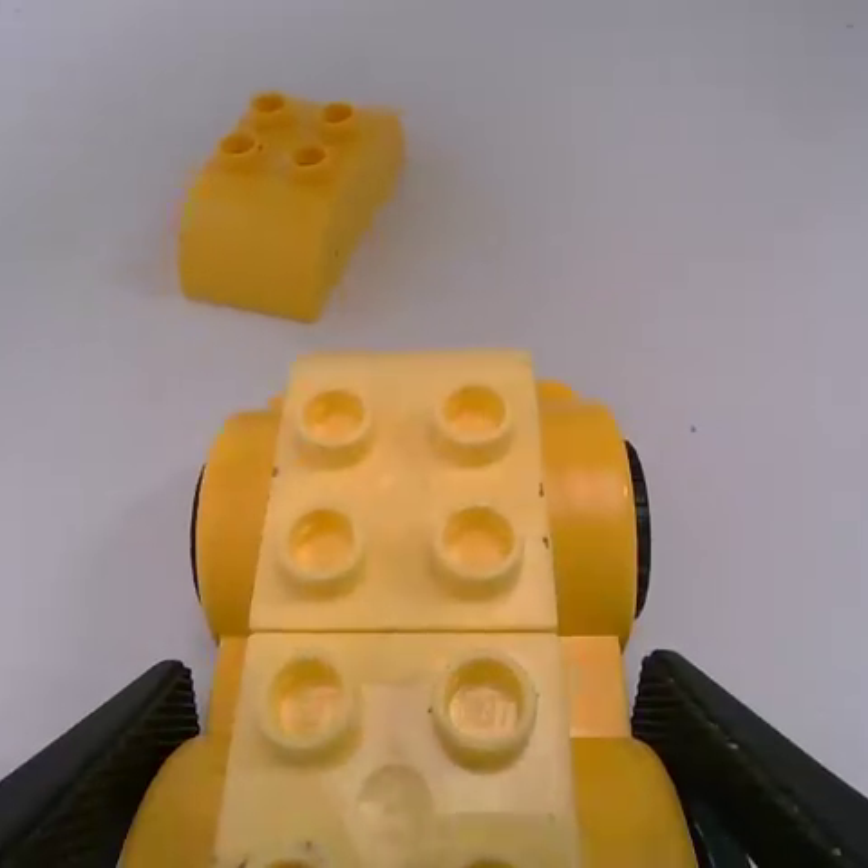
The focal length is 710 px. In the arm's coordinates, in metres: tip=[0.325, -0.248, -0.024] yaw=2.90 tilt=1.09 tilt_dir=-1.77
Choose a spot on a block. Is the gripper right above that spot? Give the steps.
Block: at (286, 194)
Where the gripper would land: (416, 697)
Gap right in the image ≈ -0.025 m
Gap up in the image ≈ 0.098 m
Image right, in the arm's axes = (cos(yaw), sin(yaw)) = (cos(2.90), sin(2.90)) = (-0.971, 0.239)
Image up, in the arm's axes = (-sin(yaw), cos(yaw)) = (-0.239, -0.971)
Move = gap right · image right + gap up · image up = -0.025 · (-0.971, 0.239) + 0.098 · (-0.239, -0.971) = (0.001, -0.101) m
New position = tip + move = (0.325, -0.248) + (0.001, -0.101) = (0.326, -0.349) m
Distance to move = √(0.001² + (-0.101)²) = 0.101 m
Lined up (within 0.02 m)? 0.101 ≥ 0.02, so no
